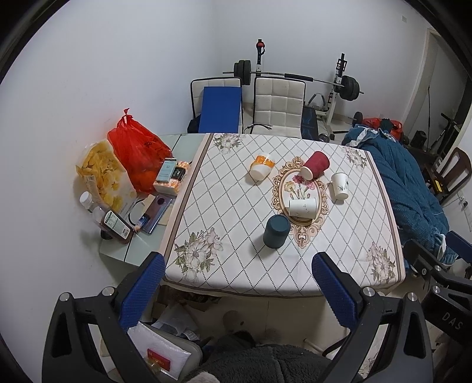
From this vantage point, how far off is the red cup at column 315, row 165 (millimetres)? 627 millimetres
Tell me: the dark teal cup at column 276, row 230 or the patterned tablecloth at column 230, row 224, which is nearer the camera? the dark teal cup
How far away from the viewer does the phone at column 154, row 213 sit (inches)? 23.7 inches
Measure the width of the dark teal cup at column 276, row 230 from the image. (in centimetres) 6.5 centimetres
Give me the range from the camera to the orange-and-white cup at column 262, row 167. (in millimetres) 631 millimetres
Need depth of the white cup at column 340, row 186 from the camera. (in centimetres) 58.1 centimetres
